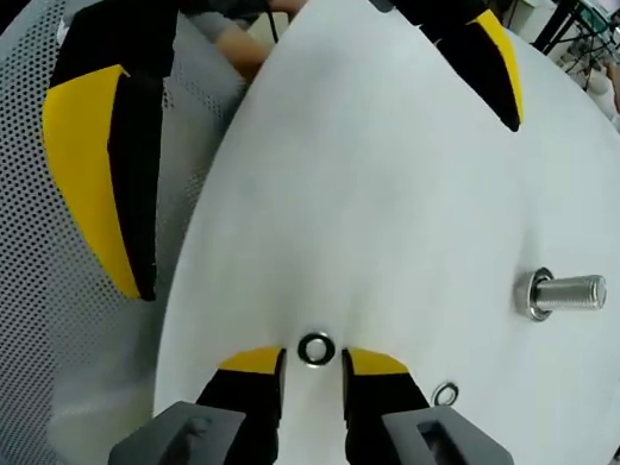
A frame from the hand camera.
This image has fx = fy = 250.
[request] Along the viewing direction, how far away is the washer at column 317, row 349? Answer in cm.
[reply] 12.1 centimetres
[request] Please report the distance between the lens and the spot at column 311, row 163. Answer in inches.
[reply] 5.6 inches
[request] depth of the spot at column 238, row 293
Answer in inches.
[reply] 5.1 inches
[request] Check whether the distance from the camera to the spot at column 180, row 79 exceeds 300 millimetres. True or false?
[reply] false
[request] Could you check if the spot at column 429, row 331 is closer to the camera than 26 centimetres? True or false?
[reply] true
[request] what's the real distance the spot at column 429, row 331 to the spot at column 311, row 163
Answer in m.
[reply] 0.117 metres
